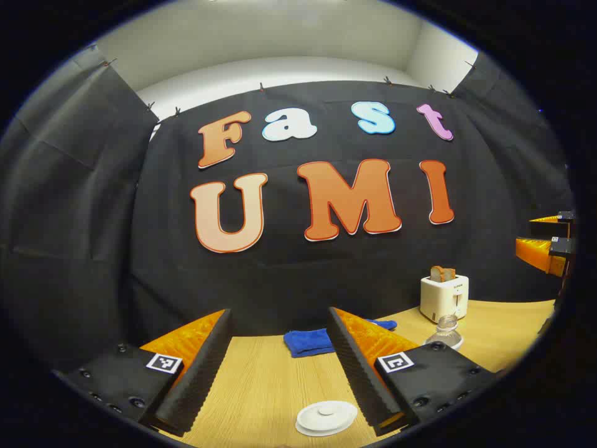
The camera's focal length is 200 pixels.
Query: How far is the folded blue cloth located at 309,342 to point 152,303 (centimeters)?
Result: The distance is about 64.3 centimetres.
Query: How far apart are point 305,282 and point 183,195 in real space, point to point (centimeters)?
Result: It comes to 60.4 centimetres.
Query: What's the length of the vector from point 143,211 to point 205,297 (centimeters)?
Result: It's about 48.6 centimetres.
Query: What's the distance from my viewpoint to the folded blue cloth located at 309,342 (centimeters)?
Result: Around 50.7 centimetres.
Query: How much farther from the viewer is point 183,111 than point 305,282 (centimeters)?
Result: 13.7 centimetres, approximately.
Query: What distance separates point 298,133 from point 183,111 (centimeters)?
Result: About 70.1 centimetres apart.
